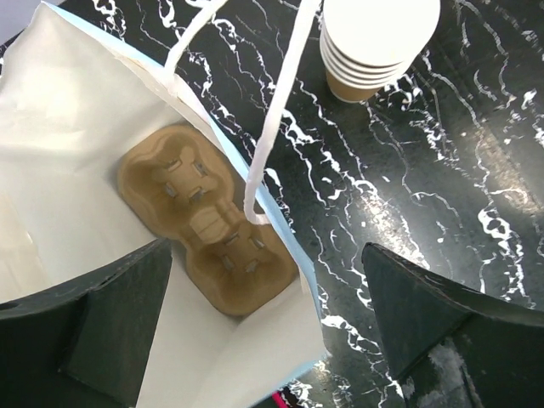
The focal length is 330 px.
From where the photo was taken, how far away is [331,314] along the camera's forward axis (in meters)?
0.40

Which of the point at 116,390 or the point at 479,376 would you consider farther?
the point at 116,390

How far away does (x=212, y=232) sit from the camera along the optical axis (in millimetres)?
349

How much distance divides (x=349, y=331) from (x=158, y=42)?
43.0cm

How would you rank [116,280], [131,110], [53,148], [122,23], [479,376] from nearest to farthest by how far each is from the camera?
1. [479,376]
2. [116,280]
3. [53,148]
4. [131,110]
5. [122,23]

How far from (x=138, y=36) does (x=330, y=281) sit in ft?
1.28

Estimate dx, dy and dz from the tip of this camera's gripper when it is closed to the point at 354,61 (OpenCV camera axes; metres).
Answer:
(0.066, -0.134, 0.111)

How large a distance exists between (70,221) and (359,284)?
30.7cm

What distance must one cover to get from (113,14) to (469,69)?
0.45 metres

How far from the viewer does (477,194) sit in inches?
15.05

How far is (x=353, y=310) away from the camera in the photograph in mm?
397

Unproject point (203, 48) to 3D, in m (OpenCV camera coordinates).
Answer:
(-0.087, -0.199, 0.412)

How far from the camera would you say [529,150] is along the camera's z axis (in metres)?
0.38

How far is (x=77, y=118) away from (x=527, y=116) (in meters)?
0.46

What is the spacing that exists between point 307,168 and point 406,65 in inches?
6.28

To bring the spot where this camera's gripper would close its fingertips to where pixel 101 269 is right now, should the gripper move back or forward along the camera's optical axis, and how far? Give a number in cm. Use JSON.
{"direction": "back", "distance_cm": 4.8}

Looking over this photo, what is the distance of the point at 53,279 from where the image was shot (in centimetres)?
20.2

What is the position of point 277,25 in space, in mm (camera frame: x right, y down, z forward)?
(5, -223, 403)

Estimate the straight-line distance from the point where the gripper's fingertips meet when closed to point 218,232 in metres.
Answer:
0.21

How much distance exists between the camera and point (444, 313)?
8.0cm

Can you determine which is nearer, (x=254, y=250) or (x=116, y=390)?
(x=116, y=390)

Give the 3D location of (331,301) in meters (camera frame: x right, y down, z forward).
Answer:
(0.070, 0.114, 0.399)

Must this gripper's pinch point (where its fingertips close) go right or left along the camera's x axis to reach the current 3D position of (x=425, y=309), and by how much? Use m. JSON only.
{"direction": "right", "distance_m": 0.043}

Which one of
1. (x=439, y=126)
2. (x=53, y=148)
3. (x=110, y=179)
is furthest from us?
(x=439, y=126)

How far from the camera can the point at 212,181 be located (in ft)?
1.22

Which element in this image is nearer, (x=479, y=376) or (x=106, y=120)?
(x=479, y=376)

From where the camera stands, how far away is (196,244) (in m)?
0.35
